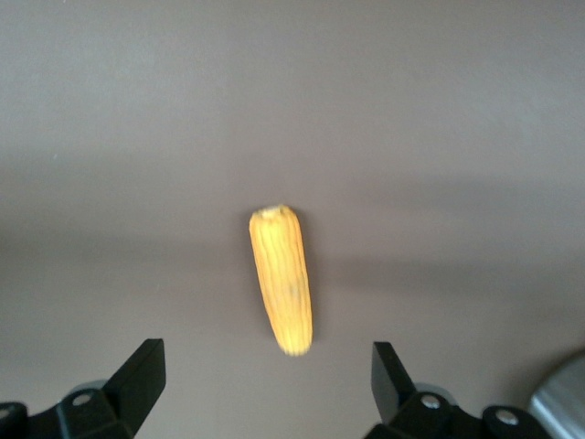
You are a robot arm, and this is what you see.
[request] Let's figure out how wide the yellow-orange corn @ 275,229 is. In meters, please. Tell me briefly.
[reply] Side to side, the width of the yellow-orange corn @ 275,229 is about 0.046 m.
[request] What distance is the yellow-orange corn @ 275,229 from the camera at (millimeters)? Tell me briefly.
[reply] The estimated depth of the yellow-orange corn @ 275,229 from the camera is 329 mm.
